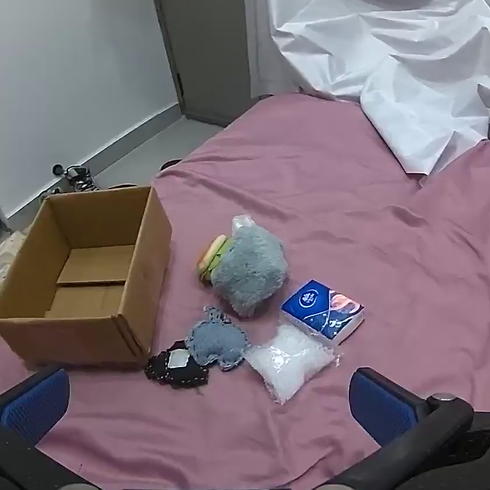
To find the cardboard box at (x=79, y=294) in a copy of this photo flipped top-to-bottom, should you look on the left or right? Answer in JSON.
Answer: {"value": "left"}
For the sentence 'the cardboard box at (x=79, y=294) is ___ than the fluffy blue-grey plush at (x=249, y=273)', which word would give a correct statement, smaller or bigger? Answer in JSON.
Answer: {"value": "bigger"}
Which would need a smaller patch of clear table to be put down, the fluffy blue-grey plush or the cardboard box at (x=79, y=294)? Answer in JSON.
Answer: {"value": "the fluffy blue-grey plush"}
